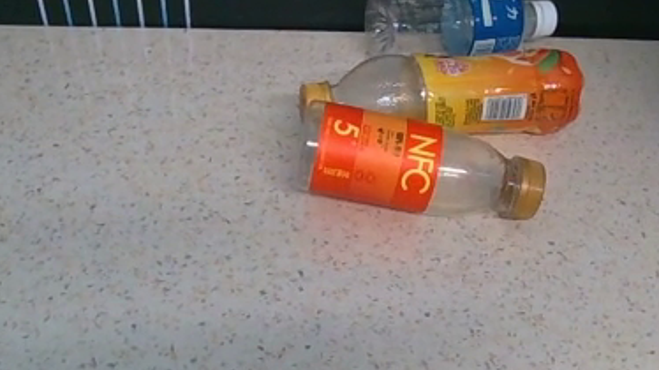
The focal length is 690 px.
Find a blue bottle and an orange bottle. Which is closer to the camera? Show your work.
Blue bottle: pixel (453, 9), depth ≈ 54.1 cm
Orange bottle: pixel (471, 88), depth ≈ 47.6 cm
Comparison: 47.6 < 54.1
Closer: orange bottle
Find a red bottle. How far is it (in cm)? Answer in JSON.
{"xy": [418, 164], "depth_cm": 41.9}
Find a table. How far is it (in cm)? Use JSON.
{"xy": [180, 353], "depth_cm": 36.7}
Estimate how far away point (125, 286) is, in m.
0.390
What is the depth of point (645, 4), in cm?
65.1
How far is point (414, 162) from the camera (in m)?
0.418
